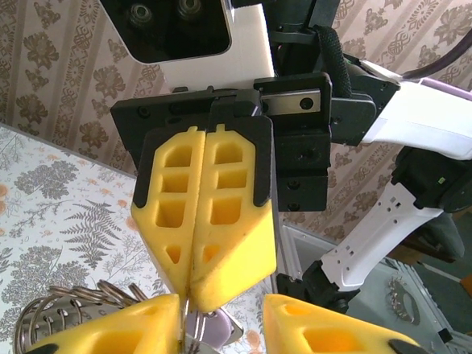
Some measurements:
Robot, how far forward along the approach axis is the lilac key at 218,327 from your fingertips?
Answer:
0.010 m.
